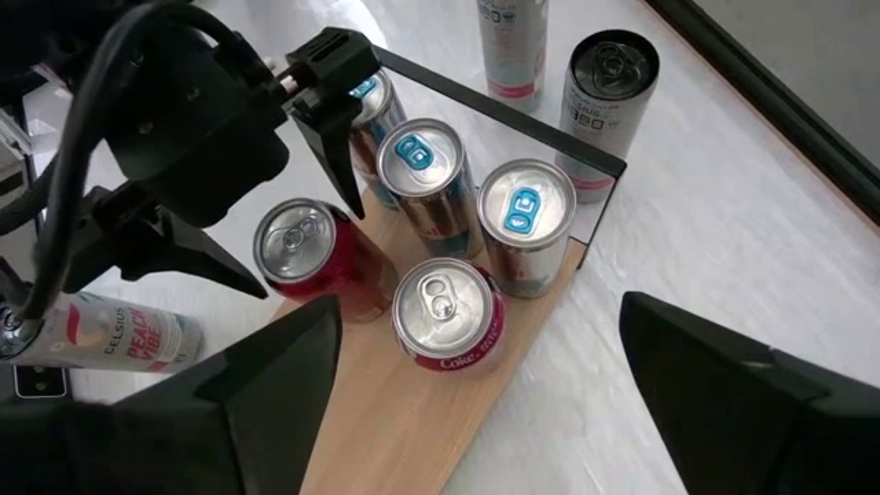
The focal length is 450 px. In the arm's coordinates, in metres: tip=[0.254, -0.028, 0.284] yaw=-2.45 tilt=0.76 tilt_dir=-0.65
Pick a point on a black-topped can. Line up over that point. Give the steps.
Black-topped can: at (612, 70)
Spot straight below the gripper: (527, 394)
Offset right in the picture ≈ 0.073 m
Offset up in the picture ≈ 0.185 m
Picture right, in the arm's axes = (cos(yaw), sin(yaw)) = (cos(-2.45), sin(-2.45)) = (-0.770, -0.638)
Picture up, in the arm's axes = (-sin(yaw), cos(yaw)) = (0.638, -0.770)
Move = offset right × picture right + offset up × picture up = 0.073 × (-0.770, -0.638) + 0.185 × (0.638, -0.770) = (0.062, -0.189) m
Target = tip + move = (0.254, -0.028) + (0.062, -0.189) = (0.316, -0.217) m
Length of the move = √(0.062² + (-0.189)²) = 0.199 m
Lined up to begin with (within 0.02 m)? 0.199 ≥ 0.02, so no
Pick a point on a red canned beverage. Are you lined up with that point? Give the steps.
Red canned beverage: at (447, 314)
Spot straight below the gripper: (527, 394)
Offset right in the picture ≈ -0.034 m
Offset up in the picture ≈ 0.032 m
Picture right, in the arm's axes = (cos(yaw), sin(yaw)) = (cos(-2.45), sin(-2.45)) = (-0.770, -0.638)
Picture up, in the arm's axes = (-sin(yaw), cos(yaw)) = (0.638, -0.770)
Move = offset right × picture right + offset up × picture up = -0.034 × (-0.770, -0.638) + 0.032 × (0.638, -0.770) = (0.047, -0.003) m
Target = tip + move = (0.254, -0.028) + (0.047, -0.003) = (0.301, -0.031) m
Length of the move = √(0.047² + (-0.003)²) = 0.047 m
Lined up (within 0.02 m)? 0.047 ≥ 0.02, so no
